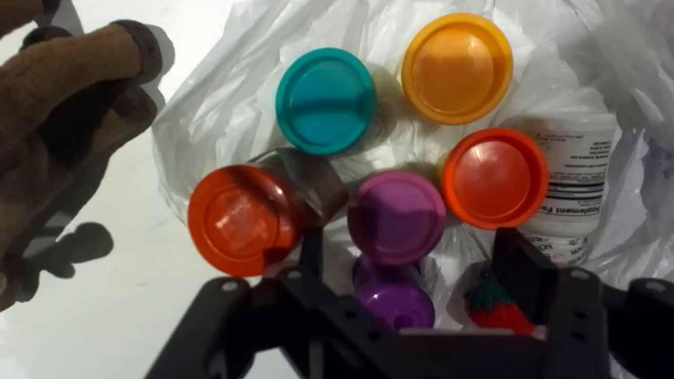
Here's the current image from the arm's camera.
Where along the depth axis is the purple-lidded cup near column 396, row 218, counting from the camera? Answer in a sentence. In this image, the depth of the purple-lidded cup near column 396, row 218 is roughly 19.9 centimeters.
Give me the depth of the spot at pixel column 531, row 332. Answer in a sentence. From where the picture was taken, the spot at pixel column 531, row 332 is about 23.1 centimeters away.
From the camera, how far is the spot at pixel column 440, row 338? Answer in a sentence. The camera is separated from the spot at pixel column 440, row 338 by 9.4 centimeters.
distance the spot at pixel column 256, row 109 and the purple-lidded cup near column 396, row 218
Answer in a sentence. The real-world distance between the spot at pixel column 256, row 109 and the purple-lidded cup near column 396, row 218 is approximately 9.7 centimeters.
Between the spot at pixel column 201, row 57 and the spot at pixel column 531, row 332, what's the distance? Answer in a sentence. The distance from the spot at pixel column 201, row 57 to the spot at pixel column 531, row 332 is 26.1 centimeters.
